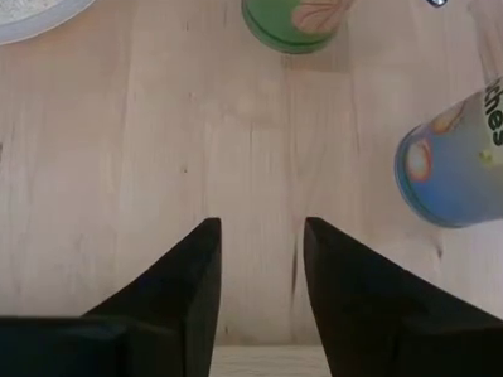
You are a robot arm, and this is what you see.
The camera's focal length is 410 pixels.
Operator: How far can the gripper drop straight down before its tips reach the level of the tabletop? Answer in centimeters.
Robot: 11.8 cm
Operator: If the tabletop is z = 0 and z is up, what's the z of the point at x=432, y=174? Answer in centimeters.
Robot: 3.3 cm
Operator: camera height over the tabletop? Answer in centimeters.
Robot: 22.7 cm
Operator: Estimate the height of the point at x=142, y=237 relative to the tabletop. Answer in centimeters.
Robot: 0.0 cm
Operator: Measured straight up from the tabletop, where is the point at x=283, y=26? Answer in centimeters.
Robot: 2.2 cm
